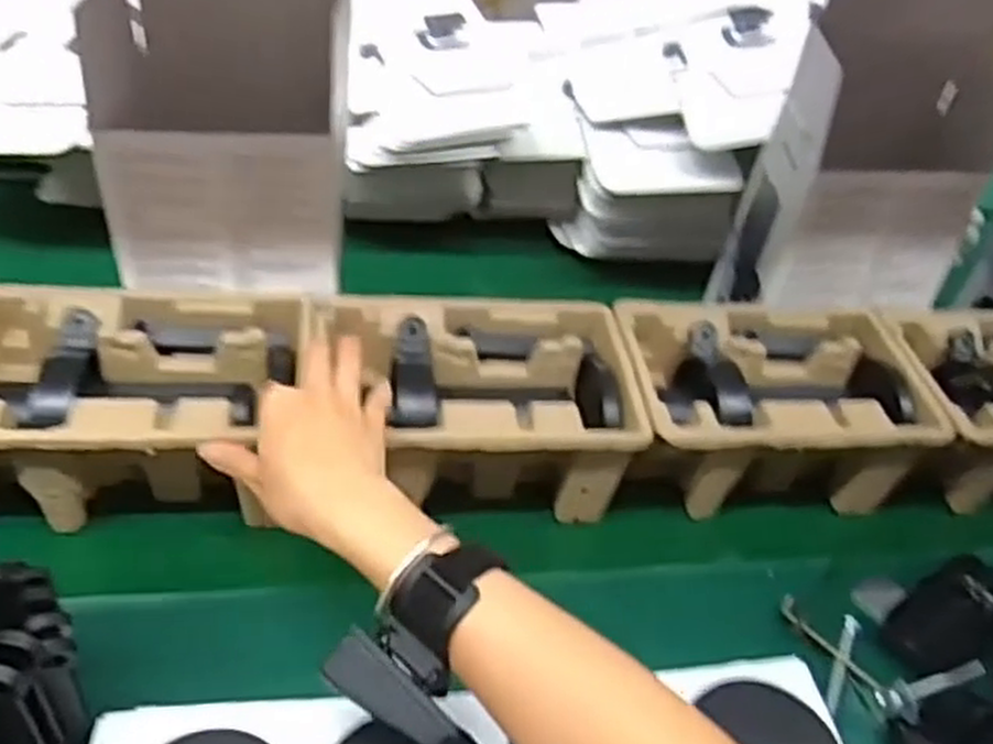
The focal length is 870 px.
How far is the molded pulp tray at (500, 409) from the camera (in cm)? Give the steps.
Edges: (311, 327), (619, 336)
Actual size ≈ 22.7 cm
Apparent size = √((619 − 311)² + (336 − 327)²) = 308 px
Depth = focal length × actual size / apparent size = 870 × 22.7 / 308 = 64.1 cm
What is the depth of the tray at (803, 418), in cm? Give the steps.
Edges: (646, 407), (938, 401)
Actual size ≈ 22.7 cm
Apparent size = √((938 − 646)² + (407 − 401)²) = 292 px
Depth = focal length × actual size / apparent size = 870 × 22.7 / 292 = 67.6 cm
